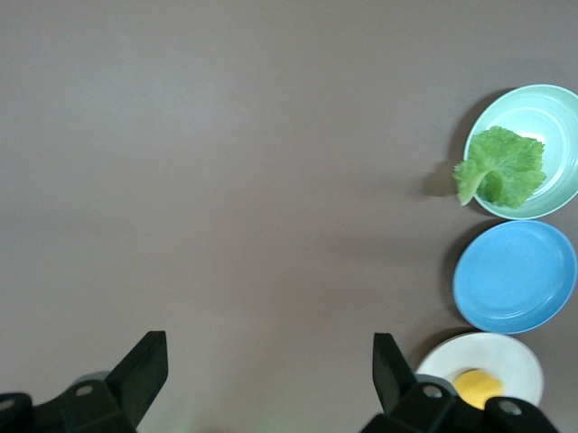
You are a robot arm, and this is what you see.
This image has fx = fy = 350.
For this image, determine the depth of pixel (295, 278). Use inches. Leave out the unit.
23.1
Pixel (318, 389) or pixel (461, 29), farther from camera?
pixel (318, 389)
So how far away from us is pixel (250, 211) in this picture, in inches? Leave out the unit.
22.0
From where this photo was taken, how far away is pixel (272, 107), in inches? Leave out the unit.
20.7
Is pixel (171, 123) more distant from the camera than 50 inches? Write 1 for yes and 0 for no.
0
